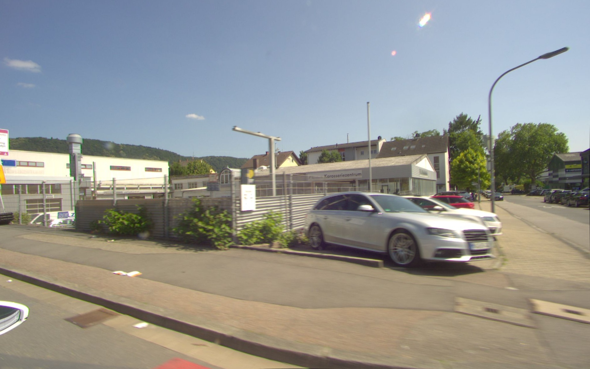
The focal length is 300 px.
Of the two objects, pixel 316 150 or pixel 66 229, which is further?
pixel 316 150

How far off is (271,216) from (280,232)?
0.61 meters

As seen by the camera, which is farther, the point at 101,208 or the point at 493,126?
the point at 493,126

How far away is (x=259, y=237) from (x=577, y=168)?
280 feet

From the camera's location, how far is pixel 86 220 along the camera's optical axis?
10.5m

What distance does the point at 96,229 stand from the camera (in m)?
9.96

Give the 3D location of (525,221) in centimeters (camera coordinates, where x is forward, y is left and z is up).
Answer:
(1662, -1268, -167)

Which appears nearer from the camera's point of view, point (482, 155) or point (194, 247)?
point (194, 247)

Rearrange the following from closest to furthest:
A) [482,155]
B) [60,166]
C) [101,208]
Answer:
[101,208]
[60,166]
[482,155]

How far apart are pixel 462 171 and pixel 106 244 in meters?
58.0

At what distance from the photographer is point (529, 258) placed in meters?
6.90

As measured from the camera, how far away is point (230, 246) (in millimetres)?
6655

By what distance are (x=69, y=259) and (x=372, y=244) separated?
6.64 metres

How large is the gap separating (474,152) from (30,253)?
74898mm

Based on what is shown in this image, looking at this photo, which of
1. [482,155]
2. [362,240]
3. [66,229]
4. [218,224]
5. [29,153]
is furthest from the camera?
[482,155]

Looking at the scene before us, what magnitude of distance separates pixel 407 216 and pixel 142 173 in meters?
73.3

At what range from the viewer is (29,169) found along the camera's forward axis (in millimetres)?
51378

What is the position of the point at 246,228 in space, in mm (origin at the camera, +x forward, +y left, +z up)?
(7156, 1166, -866)

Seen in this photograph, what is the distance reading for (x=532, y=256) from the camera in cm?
711

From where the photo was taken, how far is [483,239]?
16.6ft

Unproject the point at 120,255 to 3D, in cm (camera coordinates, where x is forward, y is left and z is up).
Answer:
(680, 394, -143)

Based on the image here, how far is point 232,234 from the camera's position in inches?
270

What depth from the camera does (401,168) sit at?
27.4 metres
